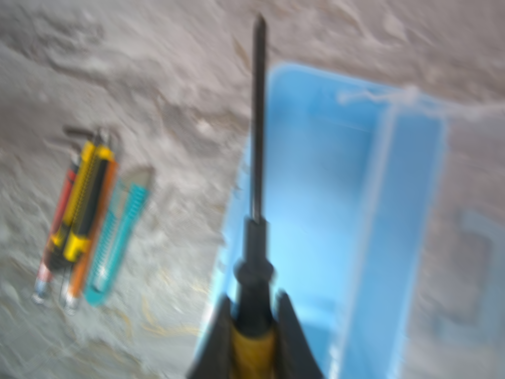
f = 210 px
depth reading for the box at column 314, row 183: 25 cm
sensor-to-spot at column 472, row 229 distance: 24 cm
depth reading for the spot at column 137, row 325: 25 cm
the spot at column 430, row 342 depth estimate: 24 cm
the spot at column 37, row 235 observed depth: 26 cm
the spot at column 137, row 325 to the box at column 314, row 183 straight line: 26 cm
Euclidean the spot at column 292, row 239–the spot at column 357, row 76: 20 cm
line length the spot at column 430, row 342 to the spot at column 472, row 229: 12 cm
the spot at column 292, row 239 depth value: 24 cm
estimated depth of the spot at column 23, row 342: 26 cm
